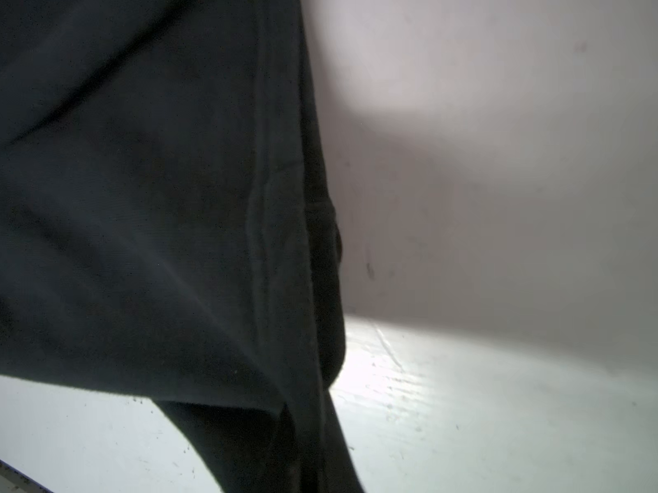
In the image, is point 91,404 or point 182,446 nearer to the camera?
point 182,446

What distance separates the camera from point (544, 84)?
0.12m

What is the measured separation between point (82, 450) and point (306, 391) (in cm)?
26.4

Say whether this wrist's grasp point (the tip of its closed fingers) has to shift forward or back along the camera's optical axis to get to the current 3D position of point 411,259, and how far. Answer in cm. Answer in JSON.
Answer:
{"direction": "forward", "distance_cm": 4.7}

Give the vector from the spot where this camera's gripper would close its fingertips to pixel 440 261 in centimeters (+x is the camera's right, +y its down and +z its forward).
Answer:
(6.1, -4.2, 4.4)

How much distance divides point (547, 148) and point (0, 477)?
20.12 inches

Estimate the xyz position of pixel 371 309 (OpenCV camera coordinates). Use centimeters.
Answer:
(2.2, 3.1, 15.0)

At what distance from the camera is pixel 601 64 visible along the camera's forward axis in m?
0.12

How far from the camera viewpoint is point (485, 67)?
0.13 metres

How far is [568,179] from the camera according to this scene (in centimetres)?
12.4

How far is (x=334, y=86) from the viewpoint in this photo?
0.455 feet

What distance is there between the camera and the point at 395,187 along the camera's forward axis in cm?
14.0

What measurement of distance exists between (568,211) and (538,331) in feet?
0.17

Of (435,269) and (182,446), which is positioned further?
(182,446)

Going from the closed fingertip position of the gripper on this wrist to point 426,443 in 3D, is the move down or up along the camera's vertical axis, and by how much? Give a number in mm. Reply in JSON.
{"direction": "down", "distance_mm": 46}

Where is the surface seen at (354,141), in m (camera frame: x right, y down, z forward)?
(0.012, -0.049, 0.141)

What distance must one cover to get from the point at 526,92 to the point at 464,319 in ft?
0.32

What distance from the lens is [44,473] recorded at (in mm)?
235

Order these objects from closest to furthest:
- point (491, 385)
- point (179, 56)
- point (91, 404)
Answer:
1. point (179, 56)
2. point (491, 385)
3. point (91, 404)

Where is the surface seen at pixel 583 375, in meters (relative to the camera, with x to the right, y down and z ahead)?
(0.109, 0.052, 0.129)

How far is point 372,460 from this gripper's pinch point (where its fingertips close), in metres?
0.09

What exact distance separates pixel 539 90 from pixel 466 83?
0.03 m

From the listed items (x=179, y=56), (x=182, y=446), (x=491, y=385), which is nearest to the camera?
(x=179, y=56)

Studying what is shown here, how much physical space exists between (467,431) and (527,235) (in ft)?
0.30

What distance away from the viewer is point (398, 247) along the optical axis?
0.14 m

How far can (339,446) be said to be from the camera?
0.225 feet
